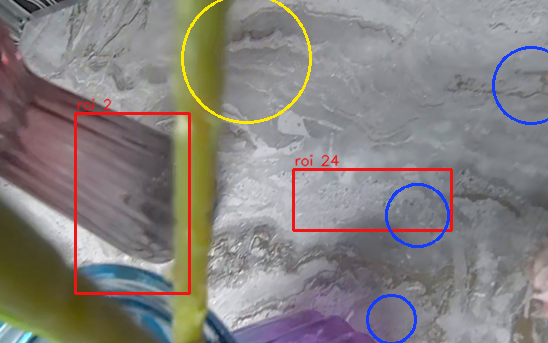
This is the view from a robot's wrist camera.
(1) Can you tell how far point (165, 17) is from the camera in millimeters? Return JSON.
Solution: {"result_mm": 511}
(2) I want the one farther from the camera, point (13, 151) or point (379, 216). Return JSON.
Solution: {"result": "point (379, 216)"}
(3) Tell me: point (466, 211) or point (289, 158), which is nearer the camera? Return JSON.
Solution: {"result": "point (466, 211)"}
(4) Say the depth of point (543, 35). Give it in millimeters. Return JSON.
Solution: {"result_mm": 314}
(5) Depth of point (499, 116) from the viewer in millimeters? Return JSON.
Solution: {"result_mm": 306}
